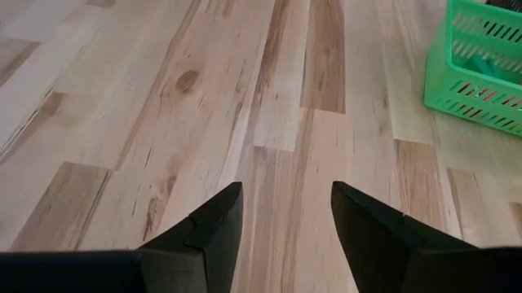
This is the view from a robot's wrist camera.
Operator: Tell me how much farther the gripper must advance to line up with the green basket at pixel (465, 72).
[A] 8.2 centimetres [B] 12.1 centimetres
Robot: [B] 12.1 centimetres
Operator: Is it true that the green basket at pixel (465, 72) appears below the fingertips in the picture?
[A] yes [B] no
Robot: [B] no
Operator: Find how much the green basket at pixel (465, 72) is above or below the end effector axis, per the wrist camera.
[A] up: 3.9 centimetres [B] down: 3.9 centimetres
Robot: [A] up: 3.9 centimetres
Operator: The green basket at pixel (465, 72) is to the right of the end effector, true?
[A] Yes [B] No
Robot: [A] Yes
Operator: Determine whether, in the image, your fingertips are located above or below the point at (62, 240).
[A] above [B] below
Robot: [A] above
